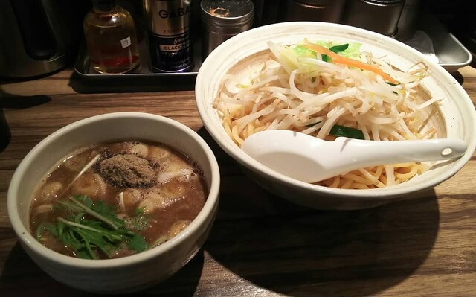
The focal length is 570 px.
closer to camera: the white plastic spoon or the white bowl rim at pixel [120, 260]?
The white bowl rim is nearer.
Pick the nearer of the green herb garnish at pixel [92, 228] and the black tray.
That would be the green herb garnish.
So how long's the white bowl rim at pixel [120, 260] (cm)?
Best guess, 13.3 centimeters.
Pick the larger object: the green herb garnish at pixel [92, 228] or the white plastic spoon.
I think the white plastic spoon.
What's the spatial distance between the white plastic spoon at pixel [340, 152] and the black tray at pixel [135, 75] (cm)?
Best guess: 25.4 centimeters.
